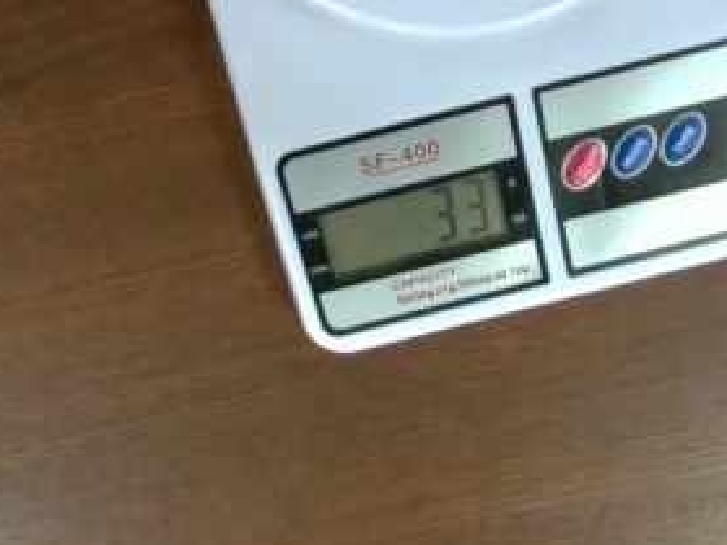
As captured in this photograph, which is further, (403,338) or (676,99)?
(403,338)

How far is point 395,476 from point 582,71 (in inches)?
5.45

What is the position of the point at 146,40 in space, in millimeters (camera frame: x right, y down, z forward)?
(-64, -69, 256)

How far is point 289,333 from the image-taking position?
26.8 cm

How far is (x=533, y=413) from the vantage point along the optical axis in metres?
0.270

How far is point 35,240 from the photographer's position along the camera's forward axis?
0.265 meters

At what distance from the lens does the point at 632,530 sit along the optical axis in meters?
0.275

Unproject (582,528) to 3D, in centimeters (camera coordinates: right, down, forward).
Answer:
(7.3, 8.5, 27.6)

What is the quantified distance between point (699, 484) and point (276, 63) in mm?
189

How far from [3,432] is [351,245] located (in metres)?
0.131

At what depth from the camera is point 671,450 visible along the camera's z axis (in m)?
0.271

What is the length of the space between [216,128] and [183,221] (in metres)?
0.030

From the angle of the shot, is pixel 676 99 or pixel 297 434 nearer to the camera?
pixel 676 99

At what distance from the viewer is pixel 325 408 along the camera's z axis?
0.271 m

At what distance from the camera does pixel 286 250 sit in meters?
0.244

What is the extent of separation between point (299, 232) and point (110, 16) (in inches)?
3.40

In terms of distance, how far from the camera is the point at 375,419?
271 millimetres

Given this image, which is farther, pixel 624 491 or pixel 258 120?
pixel 624 491

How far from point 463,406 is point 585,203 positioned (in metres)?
0.076

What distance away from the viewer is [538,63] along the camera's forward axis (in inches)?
9.08

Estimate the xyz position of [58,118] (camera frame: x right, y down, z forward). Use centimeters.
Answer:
(-9.2, -4.6, 26.0)
